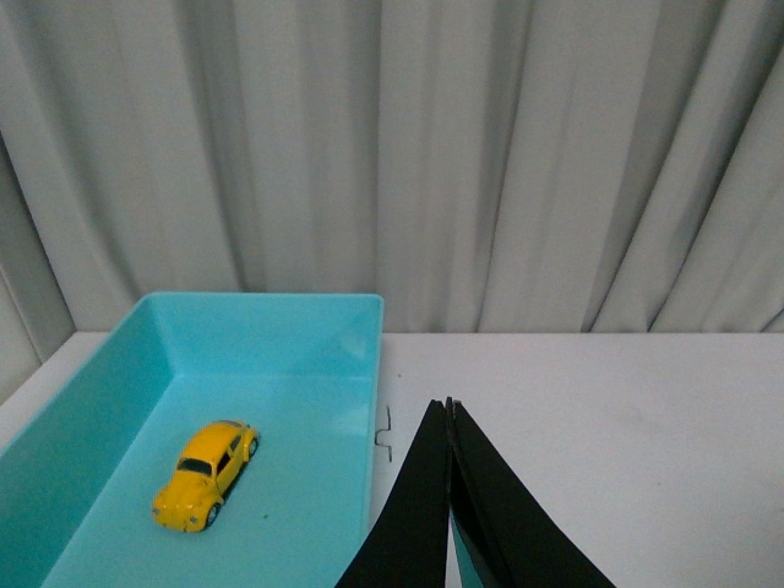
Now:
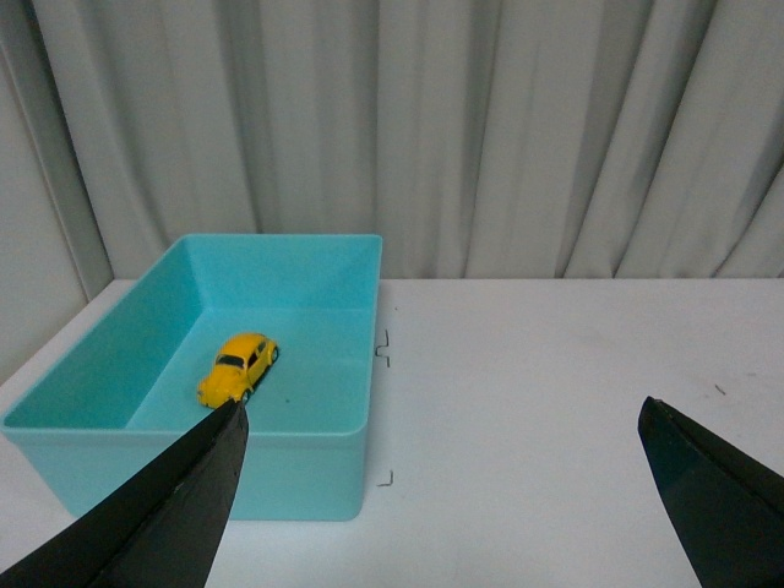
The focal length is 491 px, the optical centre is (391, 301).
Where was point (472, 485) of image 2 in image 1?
hidden
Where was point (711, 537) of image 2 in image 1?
on the gripper
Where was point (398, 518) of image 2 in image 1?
hidden
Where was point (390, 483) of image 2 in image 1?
hidden
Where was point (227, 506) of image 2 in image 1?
on the gripper
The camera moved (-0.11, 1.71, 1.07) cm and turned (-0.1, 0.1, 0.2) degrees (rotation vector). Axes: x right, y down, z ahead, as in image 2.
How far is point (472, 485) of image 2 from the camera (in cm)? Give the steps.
Match in image 1: hidden, so can't triangulate
Estimated depth ≈ 39.4 cm
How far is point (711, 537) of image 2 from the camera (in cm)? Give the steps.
Match in image 1: it moves with the camera, so can't triangulate
Estimated depth ≈ 8.2 cm
